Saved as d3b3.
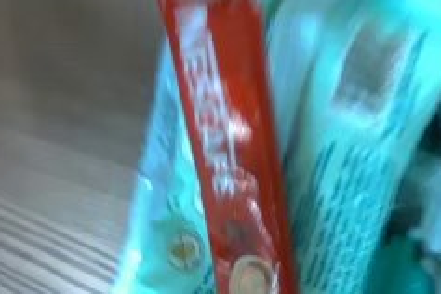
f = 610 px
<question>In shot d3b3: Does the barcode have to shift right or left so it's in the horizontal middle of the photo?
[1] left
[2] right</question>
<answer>1</answer>
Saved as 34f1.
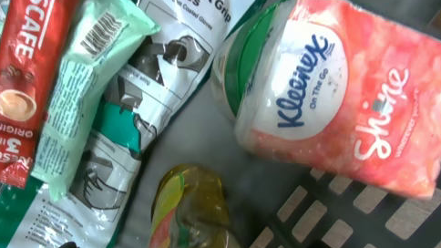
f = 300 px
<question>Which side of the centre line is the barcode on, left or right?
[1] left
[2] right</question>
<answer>1</answer>
